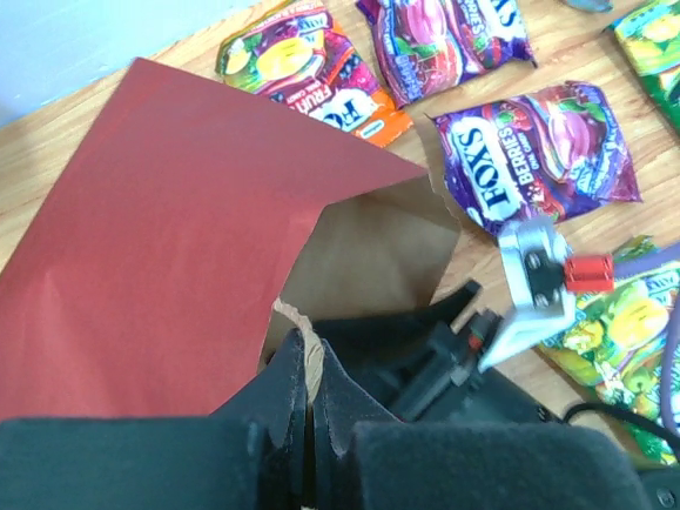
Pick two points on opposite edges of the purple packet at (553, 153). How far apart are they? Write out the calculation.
Real size ~ 15.2 cm
Endpoints: (447, 181), (622, 136)
Size in pixels = sqrt((622 - 447)**2 + (181 - 136)**2) = 181 px
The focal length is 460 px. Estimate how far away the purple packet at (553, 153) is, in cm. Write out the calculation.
Depth = focal length * real size / size in pixels = 460 * 15.2 / 181 = 38.6 cm
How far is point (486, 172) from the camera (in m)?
0.40
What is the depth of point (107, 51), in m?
0.45
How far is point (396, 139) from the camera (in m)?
0.43
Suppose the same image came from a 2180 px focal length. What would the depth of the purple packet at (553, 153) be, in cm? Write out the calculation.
Depth = focal length * real size / size in pixels = 2180 * 15.2 / 181 = 183.1 cm
